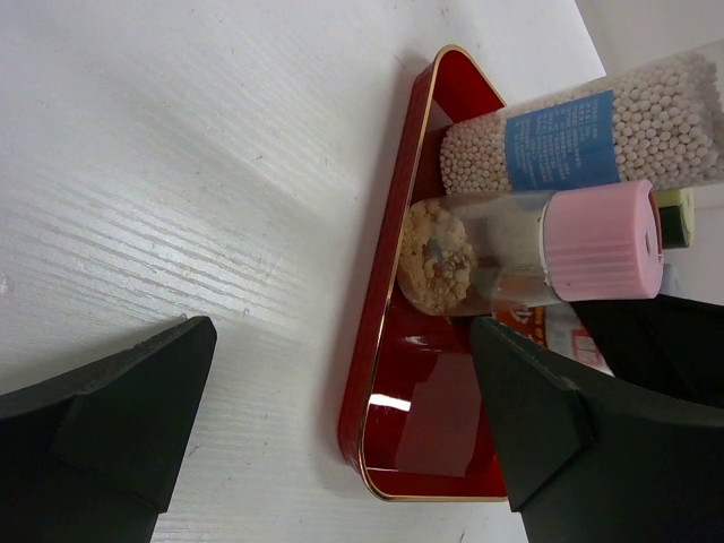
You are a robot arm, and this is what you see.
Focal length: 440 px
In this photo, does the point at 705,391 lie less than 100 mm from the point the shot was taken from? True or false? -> false
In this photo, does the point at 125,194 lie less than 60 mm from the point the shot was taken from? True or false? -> false
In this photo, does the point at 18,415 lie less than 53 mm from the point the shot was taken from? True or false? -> false
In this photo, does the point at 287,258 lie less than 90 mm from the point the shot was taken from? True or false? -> false
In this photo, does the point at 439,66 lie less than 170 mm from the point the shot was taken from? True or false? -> false
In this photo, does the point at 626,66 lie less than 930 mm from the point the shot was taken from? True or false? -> true
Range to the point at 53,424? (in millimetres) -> 76 mm
